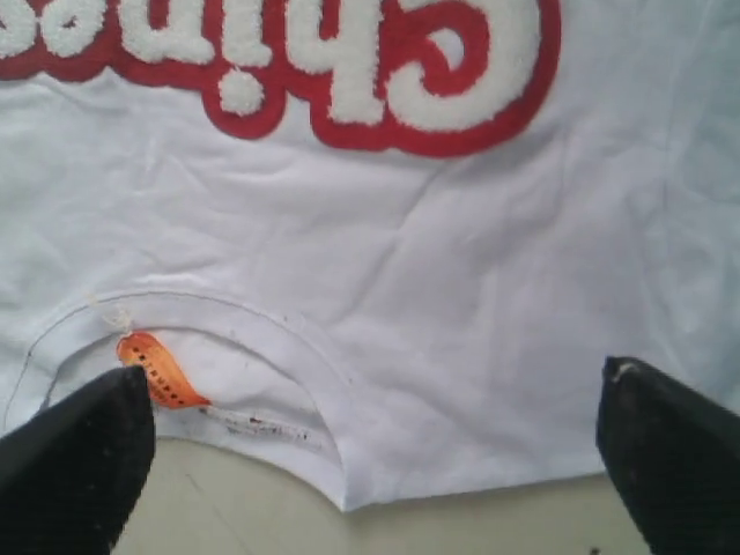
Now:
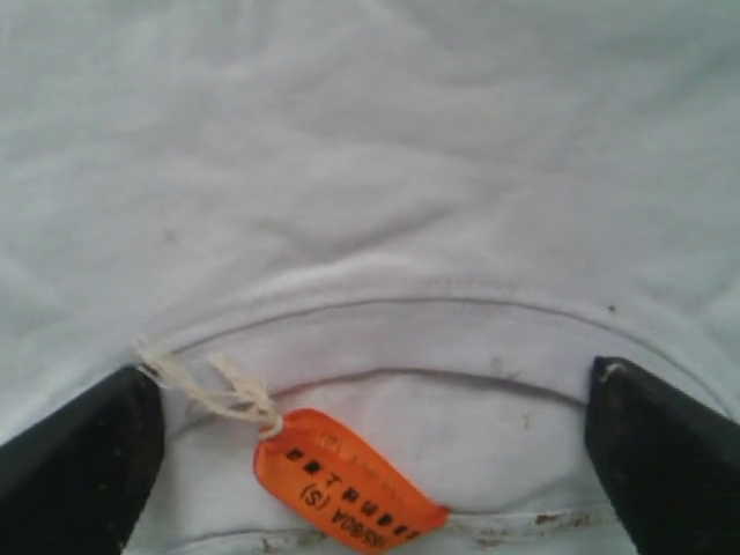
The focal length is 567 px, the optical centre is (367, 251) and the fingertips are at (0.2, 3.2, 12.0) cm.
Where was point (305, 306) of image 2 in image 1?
[158, 291]
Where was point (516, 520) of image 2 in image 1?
[240, 417]
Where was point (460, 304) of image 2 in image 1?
[219, 303]
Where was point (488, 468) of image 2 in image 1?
[226, 384]
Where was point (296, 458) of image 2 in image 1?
[136, 351]
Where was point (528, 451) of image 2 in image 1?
[245, 380]
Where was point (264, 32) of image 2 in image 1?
[153, 179]
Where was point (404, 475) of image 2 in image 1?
[186, 376]
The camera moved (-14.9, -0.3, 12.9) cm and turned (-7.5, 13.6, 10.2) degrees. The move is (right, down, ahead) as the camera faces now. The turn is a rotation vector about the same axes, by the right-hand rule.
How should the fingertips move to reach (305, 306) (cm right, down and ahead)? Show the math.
In image 1: (158, 291)
Lens distortion: small
With the camera's turn undone = (158, 291) rotated by (7.5, -13.6, -10.2) degrees = (-5, 271)
Parallax in x = -5 - 305 = -310 px
Pixels from centre = -5 - 367 = -372 px
Depth = (focal length * move right - pixels from centre * move ahead) / parallax = (567 * (-14.9) - (-372) * 12.9) / (-310) = (-8448.3 - (-4798.8)) / (-310) = -3649.5 / (-310) = 11.8 cm
Right of the camera = (x - centre x) * depth / focal length = (305 - 367) * 11.8 / 567 = -1.3 cm
Down from the camera = (y - centre y) * depth / focal length = (306 - 251) * 11.8 / 567 = 1.1 cm
From the fingertips = (right, down, depth) - fingertips = (-1.3, 1.1, 11.8) - (0.2, 3.2, 12.0) = (-1.5, -2.1, -0.2) cm
Between the fingers? no
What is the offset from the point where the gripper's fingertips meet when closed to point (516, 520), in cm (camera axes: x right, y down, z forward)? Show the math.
In image 1: (240, 417)
Lens distortion: small
With the camera's turn undone = (240, 417) rotated by (7.5, -13.6, -10.2) degrees = (123, 382)
Parallax in x = 123 - 516 = -393 px
Pixels from centre = 123 - 367 = -244 px
Depth = (focal length * move right - pixels from centre * move ahead) / parallax = (567 * (-14.9) - (-244) * 12.9) / (-393) = (-8448.3 - (-3147.6)) / (-393) = -5300.7 / (-393) = 13.5 cm
Right of the camera = (x - centre x) * depth / focal length = (516 - 367) * 13.5 / 567 = 3.5 cm
Down from the camera = (y - centre y) * depth / focal length = (520 - 251) * 13.5 / 567 = 6.4 cm
From the fingertips = (right, down, depth) - fingertips = (3.5, 6.4, 13.5) - (0.2, 3.2, 12.0) = (3.3, 3.2, 1.5) cm
Between the fingers? no
